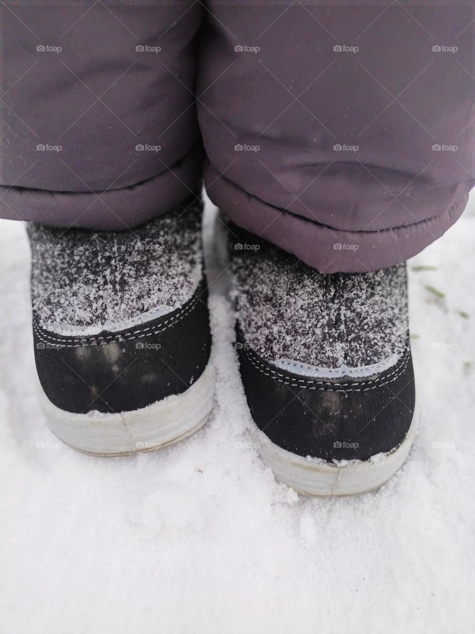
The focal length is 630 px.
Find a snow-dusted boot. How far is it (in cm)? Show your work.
Location: (324, 368)
Edges: (233, 225), (362, 491)
Size in pixels = sqrt((362 - 233)**2 + (491 - 225)**2) = 296 px
True size ~ 13.5 cm
Distance = focal length * true size / size in pixels = 630 * 13.5 / 296 = 28.7 cm
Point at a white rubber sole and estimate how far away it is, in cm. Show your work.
Location: (135, 422)
Edges: (58, 436), (212, 405)
Size in pixels = sqrt((212 - 58)**2 + (436 - 405)**2) = 157 px
True size ~ 7.3 cm
Distance = focal length * true size / size in pixels = 630 * 7.3 / 157 = 29.3 cm
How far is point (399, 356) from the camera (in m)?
0.29
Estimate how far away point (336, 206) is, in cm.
25.9
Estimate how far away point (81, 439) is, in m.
0.29
